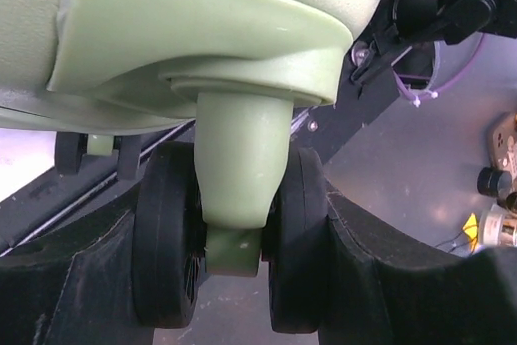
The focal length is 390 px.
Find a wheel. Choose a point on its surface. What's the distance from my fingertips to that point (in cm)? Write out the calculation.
Where the fingertips would meet: pixel (238, 175), depth ≈ 14.9 cm
Wheel: pixel (169, 230), depth ≈ 9.5 cm
Forward = object depth - fingertip depth = 9.5 - 14.9 = -5.4 cm
Right of the fingertips ≈ -1.5 cm
Down from the fingertips ≈ 0.7 cm
Distance = √(forward² + right² + down²) = √((-5.4)² + (-1.5)² + 0.7²) = 5.6 cm
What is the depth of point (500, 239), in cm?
60.6
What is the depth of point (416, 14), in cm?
41.5
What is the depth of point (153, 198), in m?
0.099
